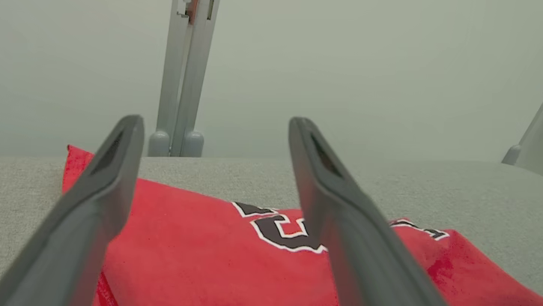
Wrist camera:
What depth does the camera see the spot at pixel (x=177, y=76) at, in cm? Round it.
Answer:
Approximately 64cm.
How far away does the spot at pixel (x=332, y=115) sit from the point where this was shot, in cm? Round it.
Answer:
84cm or so.
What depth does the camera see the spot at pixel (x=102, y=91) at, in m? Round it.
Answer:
Estimated at 0.60m.
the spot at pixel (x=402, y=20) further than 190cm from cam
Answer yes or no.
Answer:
no
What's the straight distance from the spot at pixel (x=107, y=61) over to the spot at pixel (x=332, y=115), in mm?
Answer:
It comes to 490mm.
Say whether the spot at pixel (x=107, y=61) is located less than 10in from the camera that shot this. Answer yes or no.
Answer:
no
